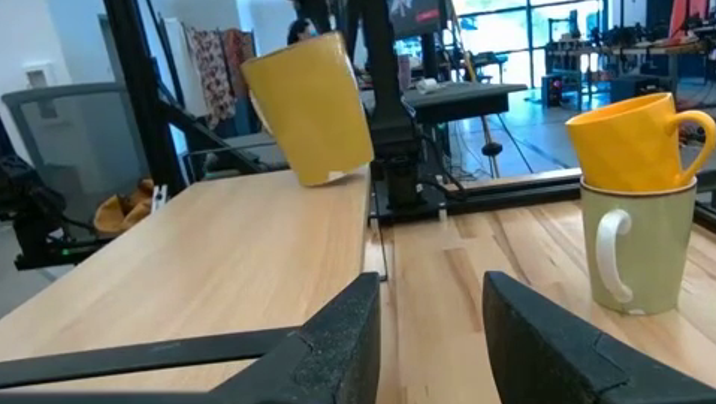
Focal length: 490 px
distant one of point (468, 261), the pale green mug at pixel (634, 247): Point (468, 261)
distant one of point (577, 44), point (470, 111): Point (577, 44)
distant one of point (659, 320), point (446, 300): Point (446, 300)
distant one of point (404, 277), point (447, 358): Point (404, 277)
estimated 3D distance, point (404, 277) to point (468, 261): 8 centimeters
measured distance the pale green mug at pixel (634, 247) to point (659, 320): 7 centimeters
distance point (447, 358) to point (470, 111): 90 centimeters
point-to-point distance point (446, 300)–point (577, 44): 516 centimeters
